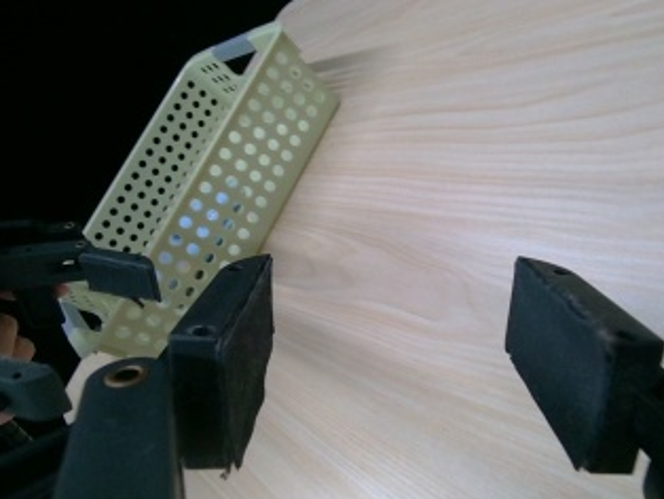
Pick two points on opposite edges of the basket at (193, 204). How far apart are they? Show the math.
Actual size ≈ 27.1 cm
Opposite edges: (104, 350), (292, 42)
Size in the image = √((292 − 104)² + (350 − 42)²) = 361 px
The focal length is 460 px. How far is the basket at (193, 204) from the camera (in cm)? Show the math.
Distance from the camera = focal length × actual size ÷ size in the image = 460 × 27.1 ÷ 361 = 34.5 cm
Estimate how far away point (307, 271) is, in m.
0.330
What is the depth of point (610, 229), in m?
0.197
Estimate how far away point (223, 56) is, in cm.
44.9
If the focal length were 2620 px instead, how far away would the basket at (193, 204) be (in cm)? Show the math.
Distance from the camera = focal length × actual size ÷ size in the image = 2620 × 27.1 ÷ 361 = 196.7 cm
